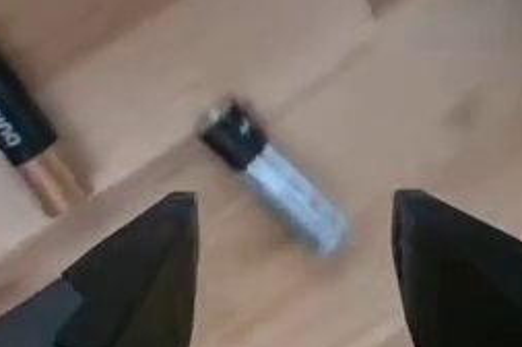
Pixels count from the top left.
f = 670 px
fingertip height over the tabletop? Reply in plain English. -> The drop is 8.1 cm.
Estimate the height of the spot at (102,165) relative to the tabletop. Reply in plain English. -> It's 0.0 cm up.
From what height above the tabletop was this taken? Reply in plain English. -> The camera is at 17.9 cm.
